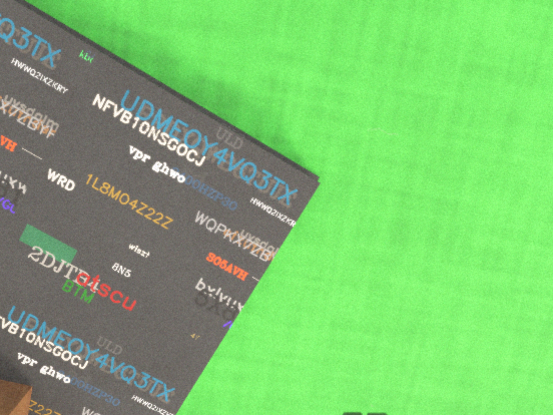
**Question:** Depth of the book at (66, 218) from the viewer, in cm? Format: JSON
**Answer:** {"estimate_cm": 21.5}

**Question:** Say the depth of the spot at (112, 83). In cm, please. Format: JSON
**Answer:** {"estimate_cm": 20.3}

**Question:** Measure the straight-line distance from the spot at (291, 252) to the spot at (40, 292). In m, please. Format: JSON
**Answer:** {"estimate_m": 0.090}

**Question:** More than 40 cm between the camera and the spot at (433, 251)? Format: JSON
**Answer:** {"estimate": false}

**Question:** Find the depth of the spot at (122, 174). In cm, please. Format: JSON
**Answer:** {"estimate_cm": 21.0}

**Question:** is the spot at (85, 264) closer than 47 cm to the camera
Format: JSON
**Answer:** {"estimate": true}

